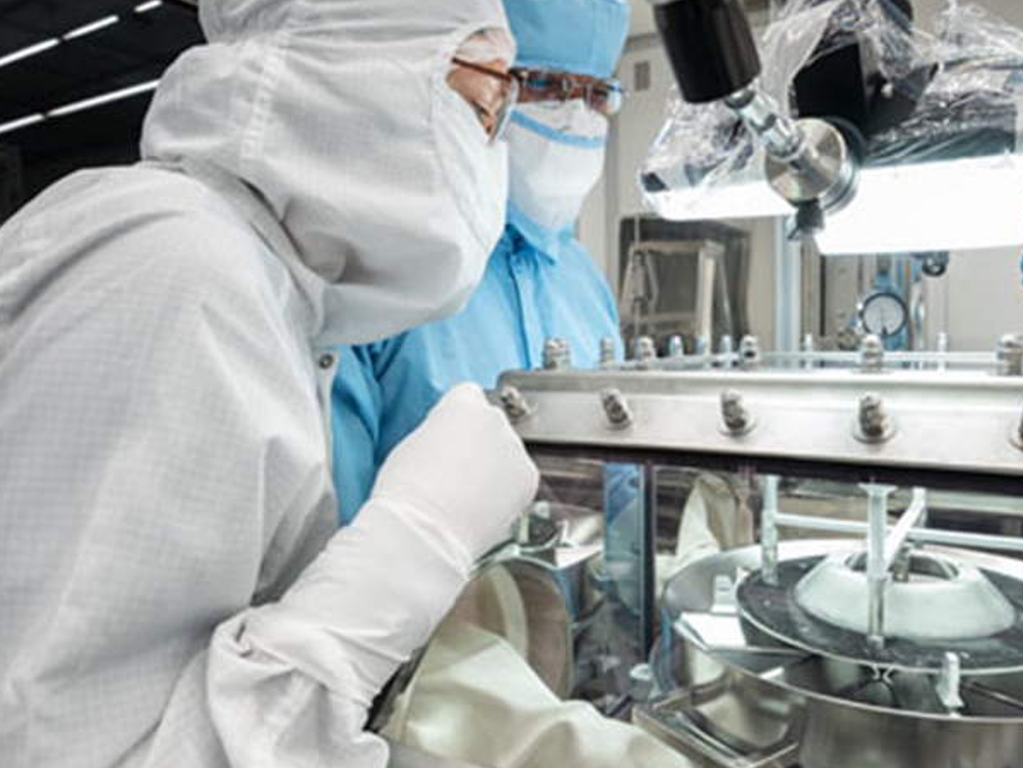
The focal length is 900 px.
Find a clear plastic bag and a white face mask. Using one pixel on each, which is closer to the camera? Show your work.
Clear plastic bag: pixel (879, 102), depth ≈ 76.4 cm
White face mask: pixel (554, 160), depth ≈ 113.4 cm
Comparison: 76.4 < 113.4
Answer: clear plastic bag
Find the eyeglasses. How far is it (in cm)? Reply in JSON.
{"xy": [571, 90], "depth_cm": 110.4}
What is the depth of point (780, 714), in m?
0.595
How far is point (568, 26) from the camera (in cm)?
109.6
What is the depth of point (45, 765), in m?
0.520
